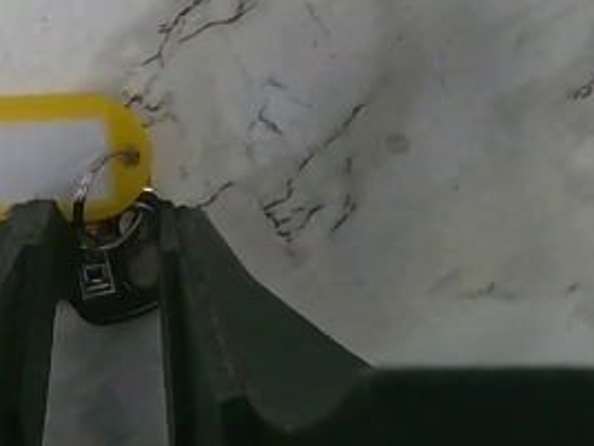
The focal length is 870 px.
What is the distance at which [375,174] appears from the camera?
165 millimetres

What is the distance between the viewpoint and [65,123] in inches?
5.81

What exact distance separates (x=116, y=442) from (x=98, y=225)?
0.136 ft

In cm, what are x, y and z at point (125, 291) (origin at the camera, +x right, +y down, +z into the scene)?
(-3.1, 1.2, 15.5)

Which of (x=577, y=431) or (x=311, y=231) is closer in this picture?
(x=577, y=431)

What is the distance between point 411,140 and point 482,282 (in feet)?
0.101

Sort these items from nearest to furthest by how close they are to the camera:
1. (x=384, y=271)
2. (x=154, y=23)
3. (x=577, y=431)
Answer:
(x=577, y=431), (x=154, y=23), (x=384, y=271)

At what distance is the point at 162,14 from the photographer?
149 mm

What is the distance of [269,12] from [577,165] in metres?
0.066

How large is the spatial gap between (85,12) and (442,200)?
0.244 feet

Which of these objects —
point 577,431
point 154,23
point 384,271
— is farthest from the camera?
point 384,271

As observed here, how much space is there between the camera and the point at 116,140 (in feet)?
0.493

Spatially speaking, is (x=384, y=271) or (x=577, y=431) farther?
(x=384, y=271)

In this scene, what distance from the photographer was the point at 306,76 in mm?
158

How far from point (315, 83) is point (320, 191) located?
0.020 m

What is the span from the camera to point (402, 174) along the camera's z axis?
16.6 centimetres

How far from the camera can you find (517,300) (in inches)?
6.97

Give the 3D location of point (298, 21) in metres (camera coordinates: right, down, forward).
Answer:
(0.000, -0.036, 0.155)

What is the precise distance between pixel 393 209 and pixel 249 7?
46 millimetres

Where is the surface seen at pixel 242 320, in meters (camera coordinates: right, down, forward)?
(-0.006, 0.010, 0.096)

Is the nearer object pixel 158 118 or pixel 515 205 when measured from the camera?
pixel 158 118

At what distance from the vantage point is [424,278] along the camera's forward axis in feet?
0.563

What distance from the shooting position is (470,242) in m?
0.172
